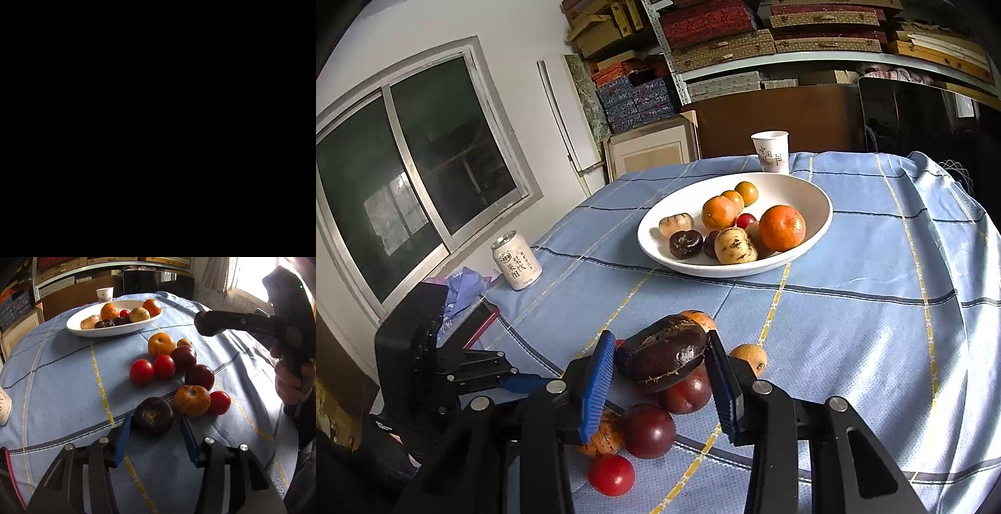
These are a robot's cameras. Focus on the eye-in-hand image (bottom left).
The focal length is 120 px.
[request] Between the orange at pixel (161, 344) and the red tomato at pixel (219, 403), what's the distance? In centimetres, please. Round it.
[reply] 11 cm
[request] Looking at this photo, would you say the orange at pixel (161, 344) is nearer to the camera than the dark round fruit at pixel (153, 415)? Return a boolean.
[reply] false
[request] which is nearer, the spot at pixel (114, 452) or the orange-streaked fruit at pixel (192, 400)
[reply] the spot at pixel (114, 452)
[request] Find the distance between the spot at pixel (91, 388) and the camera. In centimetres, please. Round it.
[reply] 15 cm
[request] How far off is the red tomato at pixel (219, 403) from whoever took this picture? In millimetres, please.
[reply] 123 mm
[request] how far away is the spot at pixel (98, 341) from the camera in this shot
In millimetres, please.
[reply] 219 mm
